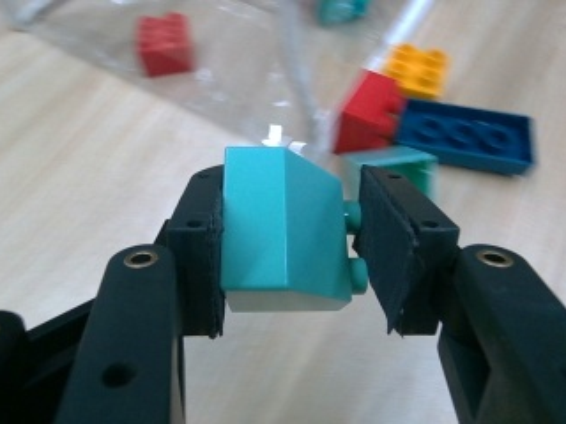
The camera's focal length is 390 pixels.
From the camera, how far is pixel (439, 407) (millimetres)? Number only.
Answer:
144
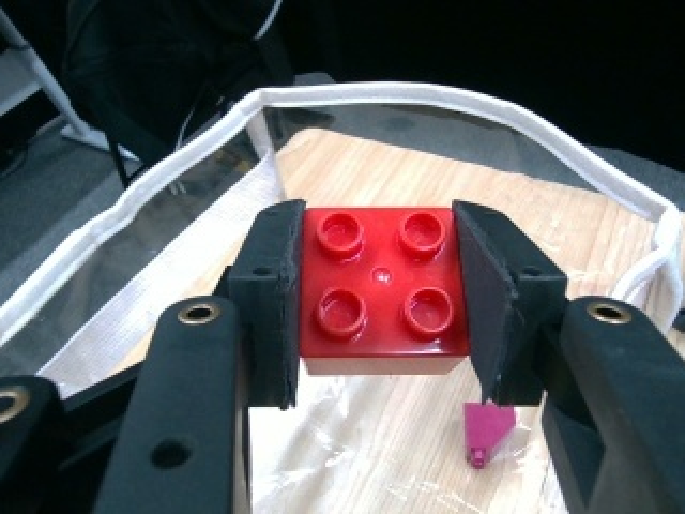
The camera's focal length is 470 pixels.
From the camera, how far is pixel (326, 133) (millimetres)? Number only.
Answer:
565
